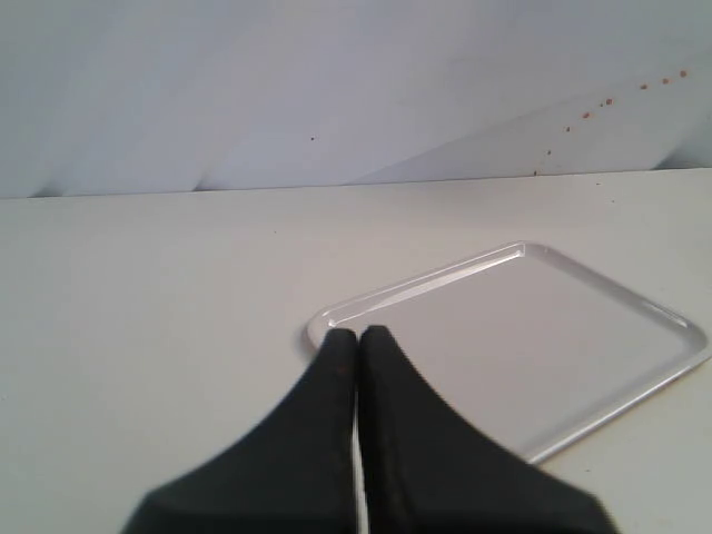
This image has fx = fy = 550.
**Question:** Who's closer to the camera, the tray near <534, 335> or pixel <543, 33>?
[a] pixel <543, 33>
[b] the tray near <534, 335>
**Answer:** b

**Question:** From this vantage point, how far off is pixel <35, 102>?
[a] 126.7 cm
[b] 88.9 cm
[c] 62.3 cm
**Answer:** c

**Question:** Tell me the distance from the camera to pixel <605, 50>.
[a] 68.0 cm
[b] 126.2 cm
**Answer:** a

**Question:** How far away does pixel <280, 280> sit from the point where this was shot?
[a] 52.1 cm
[b] 24.7 cm
**Answer:** a

**Question:** Which of pixel <560, 48> and pixel <690, 284> is the camera farther from?
[a] pixel <560, 48>
[b] pixel <690, 284>
**Answer:** a

**Question:** What's the length of the vector from the tray near <534, 335> to pixel <690, 284>?
[a] 15.8 cm
[b] 10.6 cm
[c] 7.1 cm
[d] 23.5 cm
**Answer:** a

